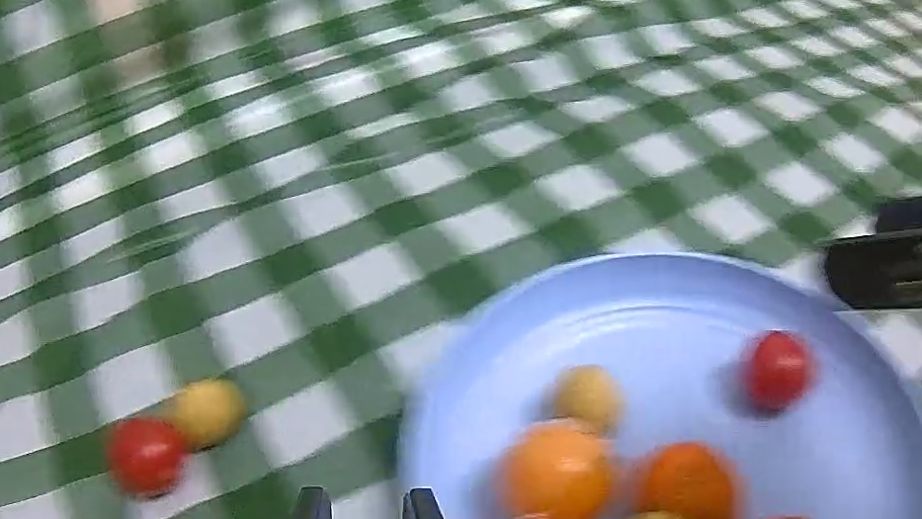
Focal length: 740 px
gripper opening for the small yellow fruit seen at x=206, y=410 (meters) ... 0.03
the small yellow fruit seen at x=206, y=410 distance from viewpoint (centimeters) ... 30
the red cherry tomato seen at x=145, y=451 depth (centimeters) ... 28
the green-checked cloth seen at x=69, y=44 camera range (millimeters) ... 467
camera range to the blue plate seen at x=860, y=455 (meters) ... 0.24
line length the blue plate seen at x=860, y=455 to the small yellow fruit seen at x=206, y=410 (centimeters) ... 27
